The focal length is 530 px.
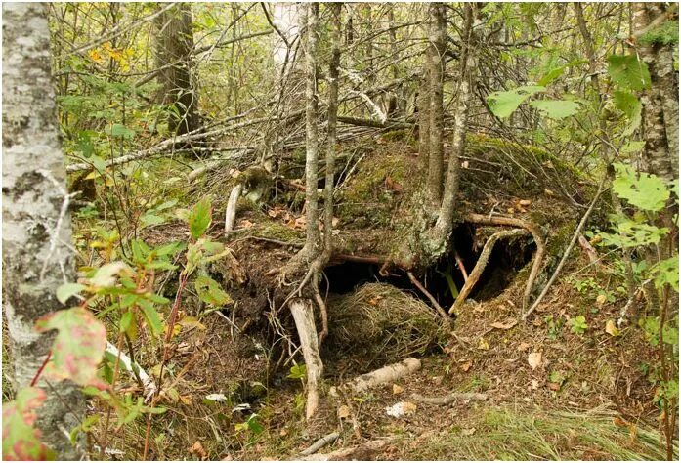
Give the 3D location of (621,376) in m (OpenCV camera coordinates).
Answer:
(1.68, 0.87, 3.17)

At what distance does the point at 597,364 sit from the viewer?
3293 mm

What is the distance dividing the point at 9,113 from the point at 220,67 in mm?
6456

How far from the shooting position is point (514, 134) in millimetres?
4883

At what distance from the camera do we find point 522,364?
352 cm

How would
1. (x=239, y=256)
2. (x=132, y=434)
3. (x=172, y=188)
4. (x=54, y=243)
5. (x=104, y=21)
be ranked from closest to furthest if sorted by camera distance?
(x=54, y=243)
(x=132, y=434)
(x=239, y=256)
(x=172, y=188)
(x=104, y=21)

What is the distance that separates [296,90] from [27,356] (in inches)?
134

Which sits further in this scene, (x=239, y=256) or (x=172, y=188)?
(x=172, y=188)

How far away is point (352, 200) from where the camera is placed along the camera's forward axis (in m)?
4.66

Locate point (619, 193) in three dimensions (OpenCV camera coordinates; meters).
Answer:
(1.14, -0.15, 2.15)

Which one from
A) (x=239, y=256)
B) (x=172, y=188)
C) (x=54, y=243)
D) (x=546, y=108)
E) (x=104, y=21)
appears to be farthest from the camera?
(x=104, y=21)

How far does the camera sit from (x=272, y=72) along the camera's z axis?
5.11 meters

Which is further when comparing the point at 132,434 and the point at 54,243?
the point at 132,434

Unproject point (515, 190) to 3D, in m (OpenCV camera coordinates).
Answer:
(1.53, -0.36, 4.64)

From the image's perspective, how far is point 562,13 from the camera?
4.31 m

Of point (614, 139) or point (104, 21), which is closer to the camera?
point (614, 139)

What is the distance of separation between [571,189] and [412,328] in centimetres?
184

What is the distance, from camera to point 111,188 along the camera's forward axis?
193 inches

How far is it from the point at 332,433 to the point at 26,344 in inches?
70.3

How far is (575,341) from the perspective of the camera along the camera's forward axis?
349 centimetres

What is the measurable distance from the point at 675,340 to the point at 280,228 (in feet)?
9.45

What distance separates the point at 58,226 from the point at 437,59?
10.2ft

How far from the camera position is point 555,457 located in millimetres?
2600
